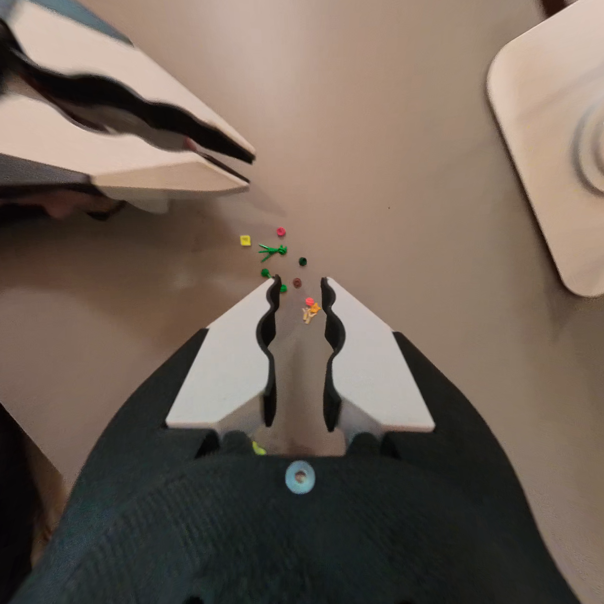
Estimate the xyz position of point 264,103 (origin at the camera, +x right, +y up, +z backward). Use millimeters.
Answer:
(-30, 162, -206)

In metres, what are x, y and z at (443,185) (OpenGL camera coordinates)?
(0.122, 0.100, -0.219)

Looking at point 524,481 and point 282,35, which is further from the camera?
point 524,481

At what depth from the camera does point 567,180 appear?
215mm

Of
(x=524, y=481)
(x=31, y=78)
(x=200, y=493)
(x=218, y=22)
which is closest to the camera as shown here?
(x=200, y=493)

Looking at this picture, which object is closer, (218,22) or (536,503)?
(218,22)

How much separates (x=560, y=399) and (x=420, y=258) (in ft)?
0.67

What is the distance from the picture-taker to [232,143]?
12.6 centimetres

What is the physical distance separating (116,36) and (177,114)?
37mm

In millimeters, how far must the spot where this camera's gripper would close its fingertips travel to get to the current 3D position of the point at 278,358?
116

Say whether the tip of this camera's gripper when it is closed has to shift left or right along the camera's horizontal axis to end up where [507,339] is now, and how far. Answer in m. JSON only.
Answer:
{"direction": "right", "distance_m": 0.196}

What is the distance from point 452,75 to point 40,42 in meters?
0.26

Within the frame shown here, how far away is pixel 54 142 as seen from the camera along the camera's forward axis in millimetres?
101

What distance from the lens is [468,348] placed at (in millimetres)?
243

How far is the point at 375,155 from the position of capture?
21.4 cm

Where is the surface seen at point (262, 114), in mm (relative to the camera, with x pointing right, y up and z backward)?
(-32, 154, -208)

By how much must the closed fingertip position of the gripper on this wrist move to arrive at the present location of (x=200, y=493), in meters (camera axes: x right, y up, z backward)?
(-0.019, -0.050, 0.105)

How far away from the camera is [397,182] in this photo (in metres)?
0.22

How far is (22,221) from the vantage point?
0.719ft

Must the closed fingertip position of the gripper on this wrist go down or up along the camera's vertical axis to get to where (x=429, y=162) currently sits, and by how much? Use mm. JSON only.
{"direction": "up", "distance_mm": 104}

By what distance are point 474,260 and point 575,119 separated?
0.431ft

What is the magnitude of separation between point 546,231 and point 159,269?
13.53 inches

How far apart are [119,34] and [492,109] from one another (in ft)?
0.85

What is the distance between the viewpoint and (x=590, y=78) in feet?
0.66

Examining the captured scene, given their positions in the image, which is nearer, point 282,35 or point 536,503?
point 282,35

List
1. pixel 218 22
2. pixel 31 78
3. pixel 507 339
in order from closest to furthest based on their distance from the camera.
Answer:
pixel 31 78 → pixel 218 22 → pixel 507 339

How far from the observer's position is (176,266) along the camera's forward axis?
0.748ft
